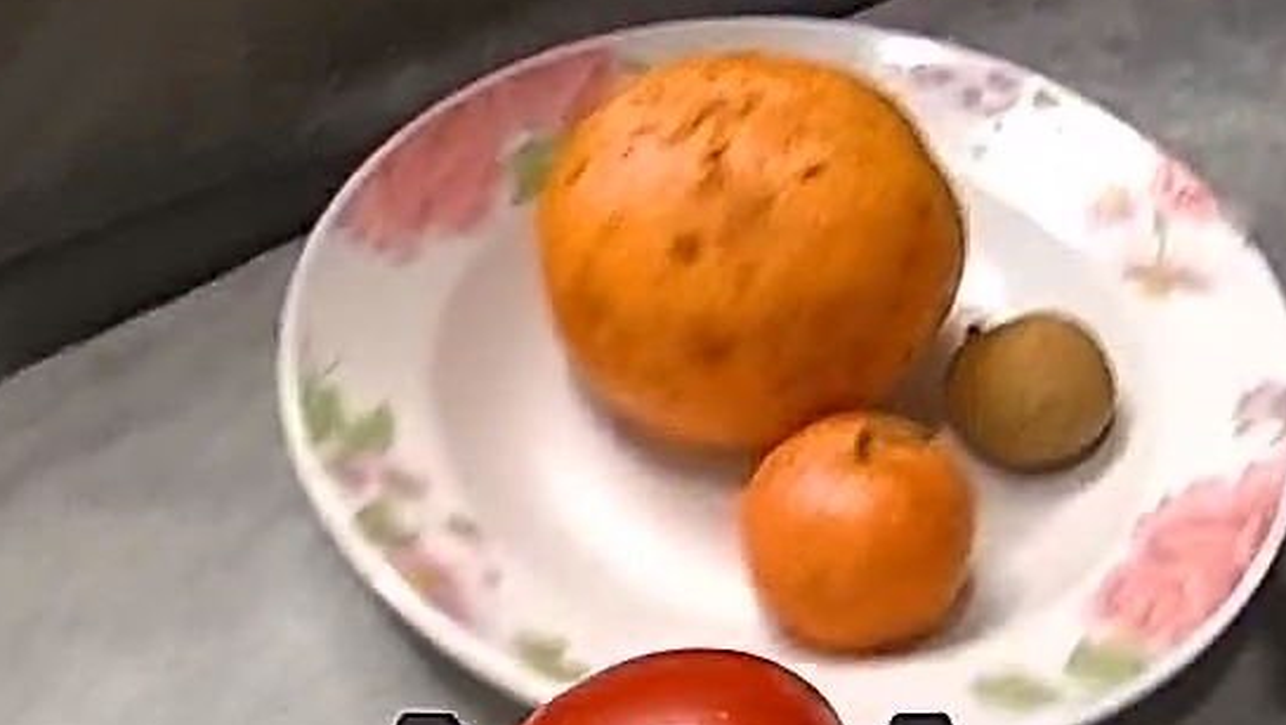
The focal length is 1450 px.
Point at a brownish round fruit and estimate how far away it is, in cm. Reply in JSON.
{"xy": [1029, 395], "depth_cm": 24.6}
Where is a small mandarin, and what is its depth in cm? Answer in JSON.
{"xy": [862, 530], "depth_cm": 21.4}
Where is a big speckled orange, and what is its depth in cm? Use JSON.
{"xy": [746, 249], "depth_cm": 22.4}
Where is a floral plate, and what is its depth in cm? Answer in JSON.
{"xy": [1202, 560], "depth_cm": 21.7}
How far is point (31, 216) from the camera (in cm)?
25.7
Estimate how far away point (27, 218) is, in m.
0.256
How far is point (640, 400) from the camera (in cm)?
24.1
